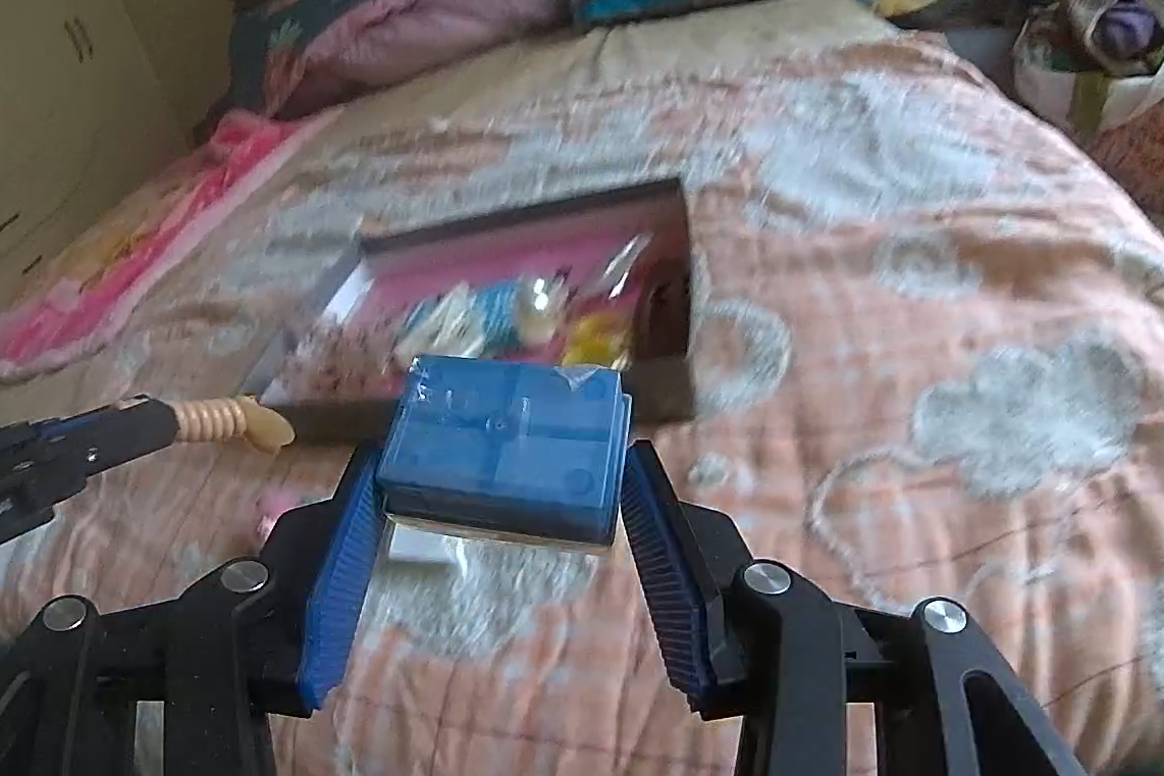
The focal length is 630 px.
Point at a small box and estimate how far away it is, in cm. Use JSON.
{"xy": [500, 450], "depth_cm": 10.0}
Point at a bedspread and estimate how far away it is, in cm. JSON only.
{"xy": [965, 380], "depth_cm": 25.5}
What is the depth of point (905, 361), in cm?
28.1
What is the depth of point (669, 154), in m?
0.593
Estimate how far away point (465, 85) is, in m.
1.186
